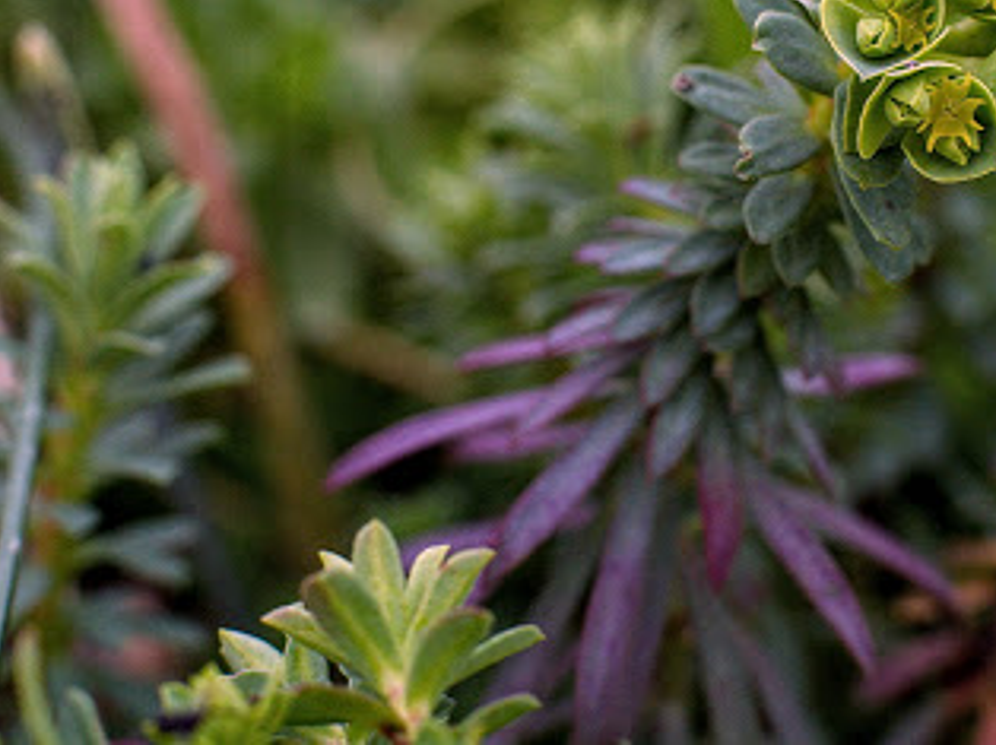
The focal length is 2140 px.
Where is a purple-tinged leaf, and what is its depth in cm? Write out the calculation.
Position in the image: (426, 435)
Edge pixels: (328, 473), (537, 391)
Span in the image = sqrt((537 - 328)^2 + (473 - 391)^2) = 225 px
Actual span ≈ 1.6 cm
Distance = focal length * actual span / span in the image = 2140 * 1.6 / 225 = 15.2 cm
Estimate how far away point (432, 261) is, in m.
0.193
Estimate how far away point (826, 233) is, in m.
0.140
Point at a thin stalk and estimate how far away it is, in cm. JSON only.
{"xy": [14, 511], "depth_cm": 14.5}
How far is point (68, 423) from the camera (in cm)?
15.6
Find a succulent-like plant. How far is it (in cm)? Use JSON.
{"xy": [87, 410], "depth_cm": 15.9}
